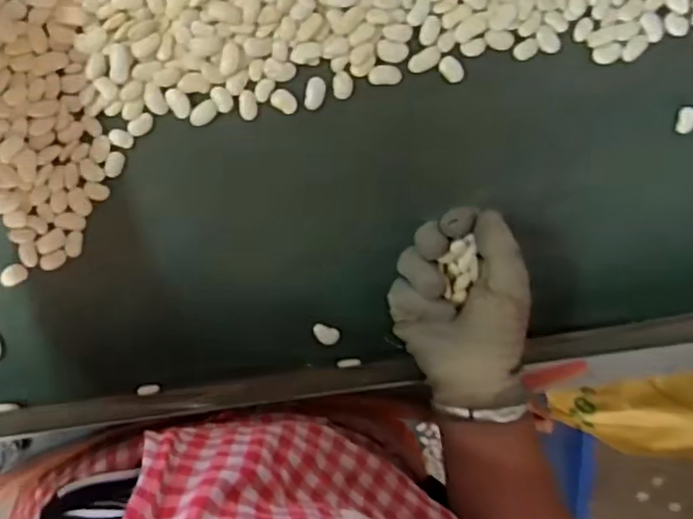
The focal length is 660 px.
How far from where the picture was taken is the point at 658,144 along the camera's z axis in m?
0.586

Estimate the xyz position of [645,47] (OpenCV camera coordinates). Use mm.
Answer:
(211, -155, 557)

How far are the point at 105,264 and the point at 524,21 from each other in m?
0.359

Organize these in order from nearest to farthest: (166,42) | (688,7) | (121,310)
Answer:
(166,42), (121,310), (688,7)

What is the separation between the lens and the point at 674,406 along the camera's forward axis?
704 mm

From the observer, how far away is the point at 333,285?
521 mm

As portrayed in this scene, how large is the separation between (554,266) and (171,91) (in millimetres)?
337

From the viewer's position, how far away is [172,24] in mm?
455

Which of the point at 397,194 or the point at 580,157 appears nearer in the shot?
the point at 397,194

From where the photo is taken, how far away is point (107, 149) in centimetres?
45.6

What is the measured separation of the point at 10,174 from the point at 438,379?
1.087 ft

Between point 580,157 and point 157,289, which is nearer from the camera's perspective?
point 157,289

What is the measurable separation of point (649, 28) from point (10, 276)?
50.5cm

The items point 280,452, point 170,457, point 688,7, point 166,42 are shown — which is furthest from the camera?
point 688,7

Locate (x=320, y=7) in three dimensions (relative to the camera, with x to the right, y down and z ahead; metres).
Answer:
(-0.022, -0.175, 0.478)

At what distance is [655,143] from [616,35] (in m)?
0.092

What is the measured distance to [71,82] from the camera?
44.4 centimetres

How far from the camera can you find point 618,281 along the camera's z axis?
1.927ft

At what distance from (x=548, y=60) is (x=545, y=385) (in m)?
0.264

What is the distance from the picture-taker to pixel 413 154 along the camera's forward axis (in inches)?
20.38

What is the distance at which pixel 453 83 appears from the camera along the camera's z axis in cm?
51.5

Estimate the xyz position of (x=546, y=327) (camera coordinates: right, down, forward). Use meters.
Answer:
(0.159, 0.058, 0.601)

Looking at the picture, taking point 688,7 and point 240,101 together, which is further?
point 688,7
